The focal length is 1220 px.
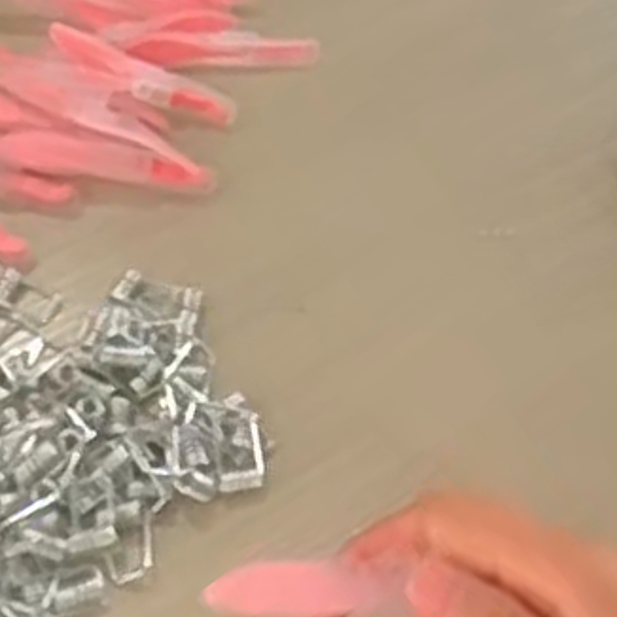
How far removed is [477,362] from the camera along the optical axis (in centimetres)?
41.6

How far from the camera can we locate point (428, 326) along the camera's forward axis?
1.391 feet

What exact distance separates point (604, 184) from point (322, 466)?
15.2 cm

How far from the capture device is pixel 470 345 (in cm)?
41.9

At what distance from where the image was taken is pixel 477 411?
0.406 metres

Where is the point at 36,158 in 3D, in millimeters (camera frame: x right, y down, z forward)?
(-99, -55, 439)

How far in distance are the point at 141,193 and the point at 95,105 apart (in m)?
0.037

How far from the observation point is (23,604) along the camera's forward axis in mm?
357

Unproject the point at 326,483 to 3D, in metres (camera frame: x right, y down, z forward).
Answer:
(0.005, 0.053, 0.384)

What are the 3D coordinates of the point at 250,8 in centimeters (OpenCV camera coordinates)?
(-2.4, -12.3, 48.9)

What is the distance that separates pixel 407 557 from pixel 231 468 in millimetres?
95

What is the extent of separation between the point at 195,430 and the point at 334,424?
0.147 feet

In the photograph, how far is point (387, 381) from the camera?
409 mm

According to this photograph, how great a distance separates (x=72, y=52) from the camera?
0.455 metres

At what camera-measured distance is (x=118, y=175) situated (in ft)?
1.443

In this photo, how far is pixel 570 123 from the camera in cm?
45.9
